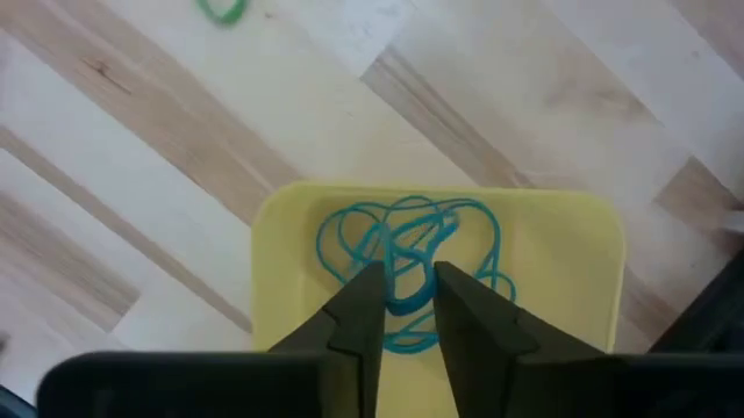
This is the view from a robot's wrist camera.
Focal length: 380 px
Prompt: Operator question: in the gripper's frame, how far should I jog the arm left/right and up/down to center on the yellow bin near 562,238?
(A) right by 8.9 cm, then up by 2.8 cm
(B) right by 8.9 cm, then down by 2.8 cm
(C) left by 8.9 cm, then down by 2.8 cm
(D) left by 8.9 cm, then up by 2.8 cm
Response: (B)

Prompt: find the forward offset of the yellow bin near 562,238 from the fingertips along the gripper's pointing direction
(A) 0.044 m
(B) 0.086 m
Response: (B)

